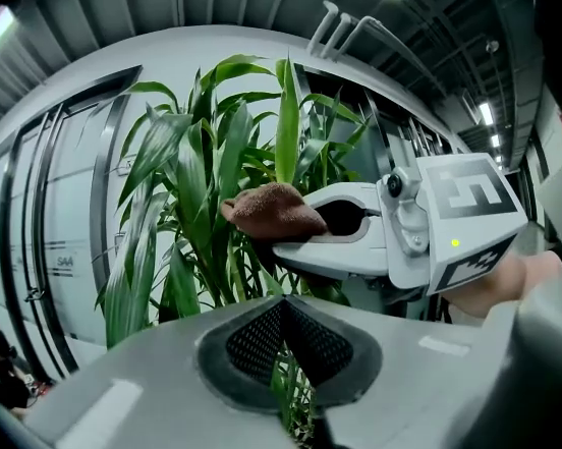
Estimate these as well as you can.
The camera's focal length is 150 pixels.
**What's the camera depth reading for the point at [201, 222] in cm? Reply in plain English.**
The camera is 14.5 centimeters from the point at [201, 222].

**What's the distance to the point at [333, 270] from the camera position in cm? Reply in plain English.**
Somewhere near 10.8 centimeters.

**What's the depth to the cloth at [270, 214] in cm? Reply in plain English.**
The cloth at [270, 214] sits about 10.9 centimeters away.

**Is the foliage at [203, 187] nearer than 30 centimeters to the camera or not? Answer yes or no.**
Yes.

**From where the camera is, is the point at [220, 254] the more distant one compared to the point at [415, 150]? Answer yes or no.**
No.

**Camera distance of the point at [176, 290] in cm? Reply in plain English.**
It's about 16.0 centimeters away.

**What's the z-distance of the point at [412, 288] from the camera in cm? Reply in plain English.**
The camera is 8.0 centimeters from the point at [412, 288].

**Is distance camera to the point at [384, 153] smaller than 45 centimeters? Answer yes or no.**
No.

